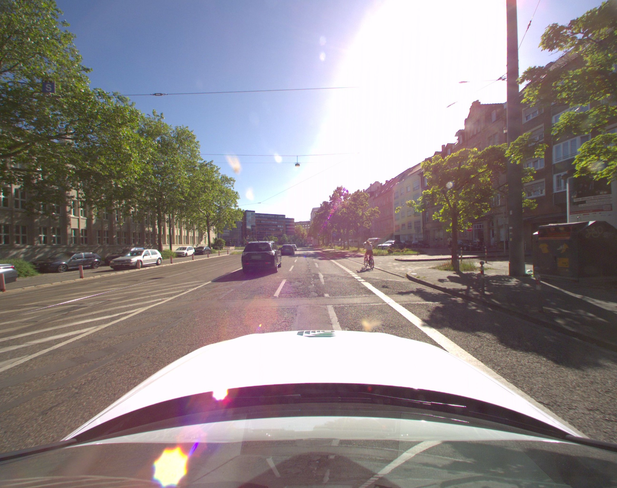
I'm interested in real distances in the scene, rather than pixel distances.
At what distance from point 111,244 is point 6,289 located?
29.5 m

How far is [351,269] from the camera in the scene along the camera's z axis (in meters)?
13.1

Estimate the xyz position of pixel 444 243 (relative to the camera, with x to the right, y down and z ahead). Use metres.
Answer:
(22.73, 0.17, 40.01)

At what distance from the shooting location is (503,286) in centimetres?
709

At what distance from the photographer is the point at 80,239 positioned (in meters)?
29.2

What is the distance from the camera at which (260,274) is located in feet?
38.5

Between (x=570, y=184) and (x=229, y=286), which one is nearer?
(x=229, y=286)

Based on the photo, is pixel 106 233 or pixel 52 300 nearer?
pixel 52 300

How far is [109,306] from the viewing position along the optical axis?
6280mm

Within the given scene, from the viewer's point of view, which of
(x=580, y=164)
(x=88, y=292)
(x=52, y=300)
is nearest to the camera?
(x=580, y=164)

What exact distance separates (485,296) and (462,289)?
0.97 meters

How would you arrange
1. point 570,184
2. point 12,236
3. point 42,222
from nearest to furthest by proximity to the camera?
point 570,184
point 12,236
point 42,222

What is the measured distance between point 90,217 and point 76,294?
3140 centimetres

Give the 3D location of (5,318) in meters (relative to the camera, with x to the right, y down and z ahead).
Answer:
(-7.30, 1.78, 5.48)

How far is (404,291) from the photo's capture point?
24.2 feet

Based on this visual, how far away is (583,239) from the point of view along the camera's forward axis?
6732 mm

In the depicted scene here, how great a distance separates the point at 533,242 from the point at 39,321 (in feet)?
45.6

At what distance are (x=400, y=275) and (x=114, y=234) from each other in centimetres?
4103

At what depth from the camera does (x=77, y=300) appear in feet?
23.6

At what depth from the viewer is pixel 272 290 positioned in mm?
7861

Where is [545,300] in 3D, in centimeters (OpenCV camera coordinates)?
(544, 134, 540)

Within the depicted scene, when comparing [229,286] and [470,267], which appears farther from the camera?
[470,267]

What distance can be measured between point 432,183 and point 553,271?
540 cm
